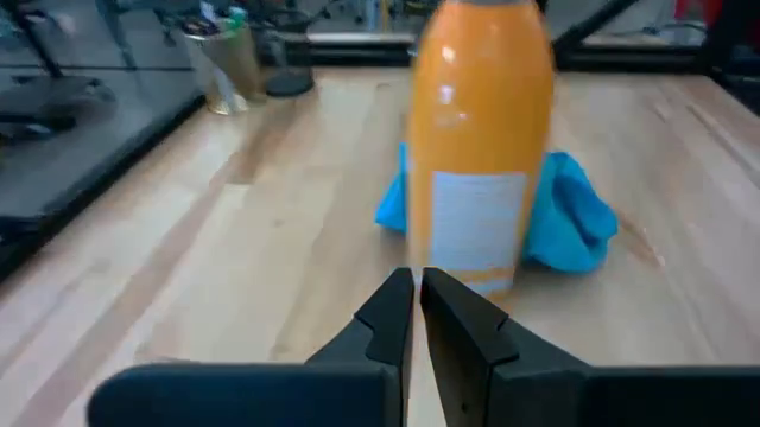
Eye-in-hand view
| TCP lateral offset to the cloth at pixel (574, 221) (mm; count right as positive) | +139 |
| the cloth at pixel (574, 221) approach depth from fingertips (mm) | 185 |
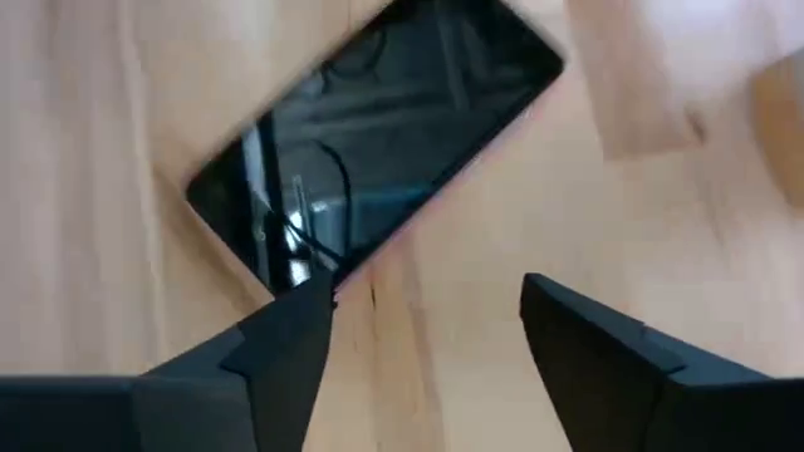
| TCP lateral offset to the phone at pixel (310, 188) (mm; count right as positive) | -45 |
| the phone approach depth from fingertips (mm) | 60 |
